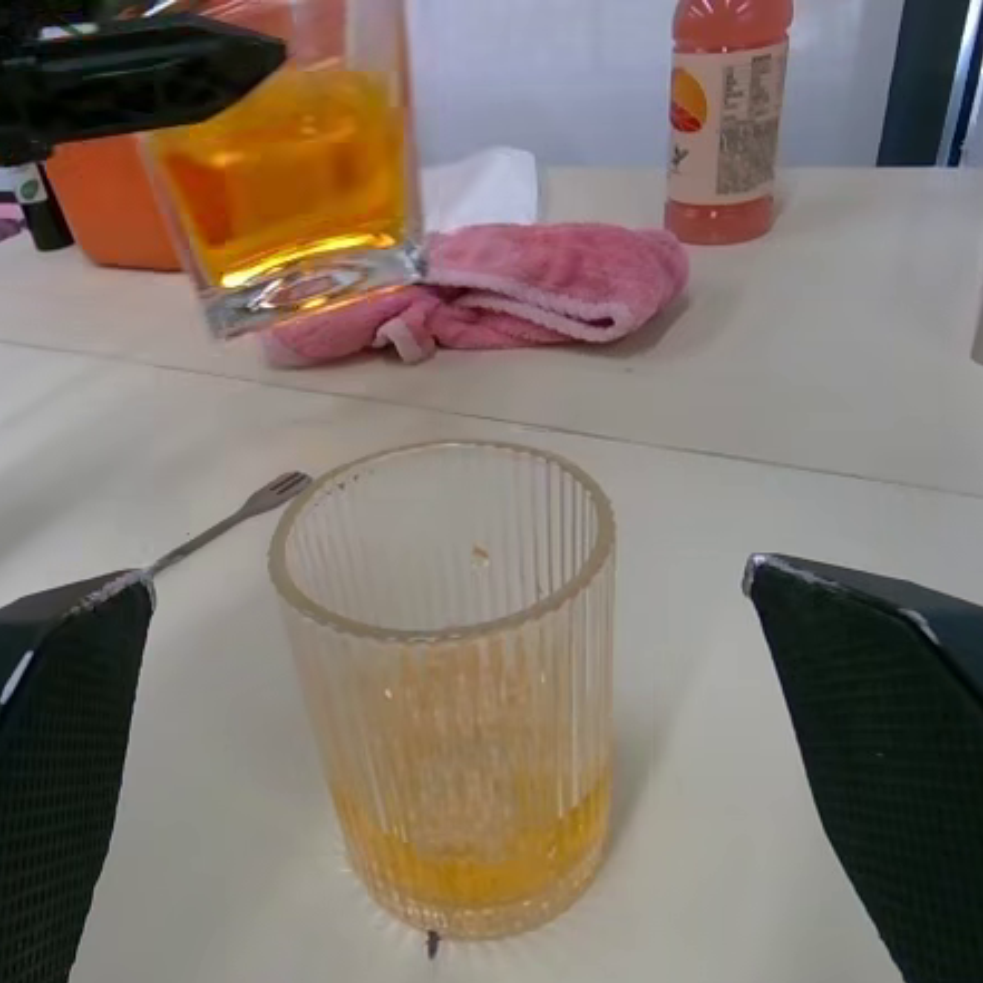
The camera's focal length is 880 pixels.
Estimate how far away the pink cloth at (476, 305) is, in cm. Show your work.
Physical size: about 6.6 cm
Opposite edges: (468, 227), (481, 349)
Size in the image = sqrt((481 - 468)^2 + (349 - 227)^2) = 123 px
Depth = focal length * physical size / size in the image = 880 * 6.6 / 123 = 47.2 cm
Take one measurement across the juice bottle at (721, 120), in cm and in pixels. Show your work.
Physical size: about 6.0 cm
Opposite edges: (672, 119), (776, 123)
Size in the image = sqrt((776 - 672)^2 + (123 - 119)^2) = 104 px
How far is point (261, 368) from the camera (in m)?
0.486
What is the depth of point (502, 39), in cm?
76.8
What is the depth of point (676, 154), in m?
0.503
